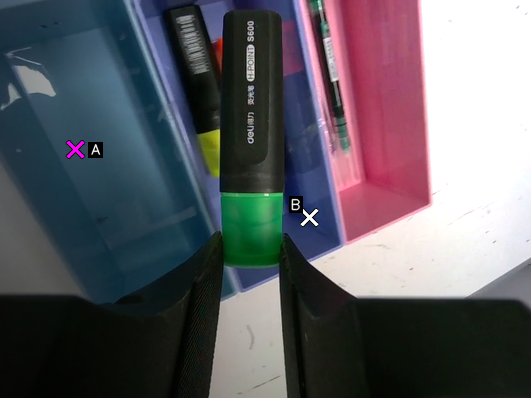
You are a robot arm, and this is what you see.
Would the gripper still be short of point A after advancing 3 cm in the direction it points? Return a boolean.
true
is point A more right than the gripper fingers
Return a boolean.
false
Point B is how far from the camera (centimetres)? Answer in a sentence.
It's roughly 24.2 cm from the lens.
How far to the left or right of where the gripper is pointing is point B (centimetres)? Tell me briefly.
Maybe 3.8 cm to the right.
